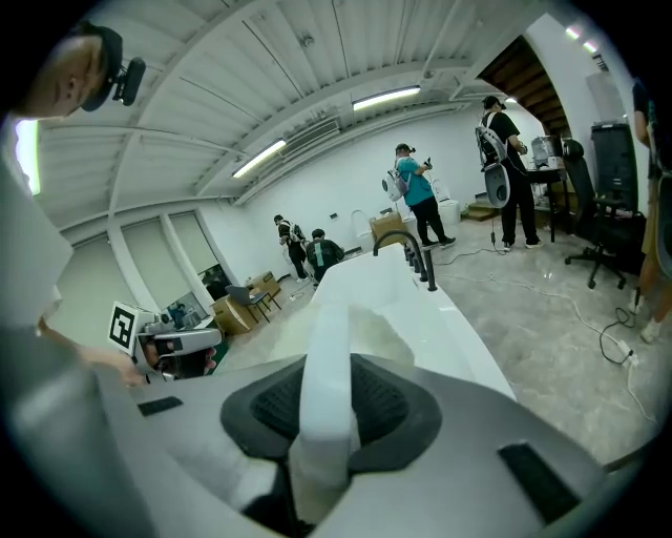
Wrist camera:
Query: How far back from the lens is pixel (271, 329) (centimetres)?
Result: Roughly 208 cm
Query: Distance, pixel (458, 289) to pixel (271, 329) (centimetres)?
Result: Roughly 228 cm
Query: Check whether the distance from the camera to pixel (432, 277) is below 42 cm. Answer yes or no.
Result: No
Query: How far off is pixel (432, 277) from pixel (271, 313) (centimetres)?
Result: Roughly 257 cm
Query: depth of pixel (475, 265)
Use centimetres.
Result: Roughly 142 cm
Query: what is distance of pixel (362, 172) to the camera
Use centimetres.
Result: Roughly 316 cm
